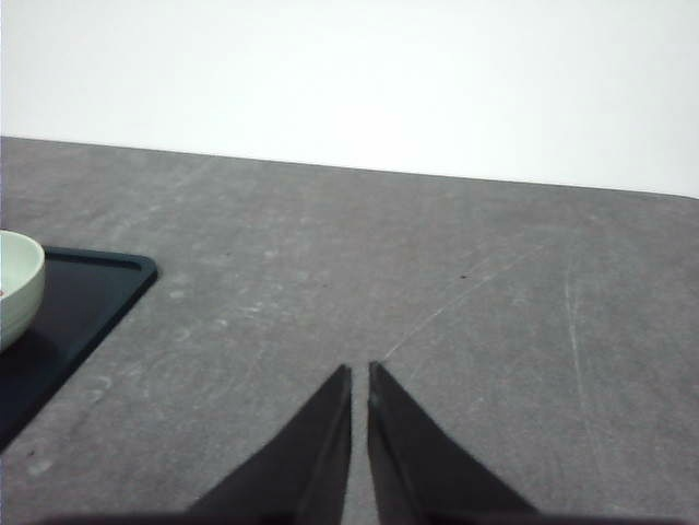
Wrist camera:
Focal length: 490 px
how far away is point (530, 359) from the camera in this shot
a. 36.6 centimeters b. 74.3 centimeters
a
Is point (508, 244) more than 25 centimeters from where the picture was taken?
a. Yes b. No
a
Point (60, 60) is how far from the camera?
a. 69.1 centimeters b. 33.0 centimeters
a
Camera distance of point (500, 366)?
a. 20.5 centimeters b. 35.6 centimeters
b
30 centimeters — is point (407, 48) closer than that to the camera?
a. Yes b. No
b
Straight-line distance, point (407, 48) to point (530, 359)?
a. 45.2 centimeters b. 13.3 centimeters c. 24.5 centimeters d. 83.3 centimeters
a
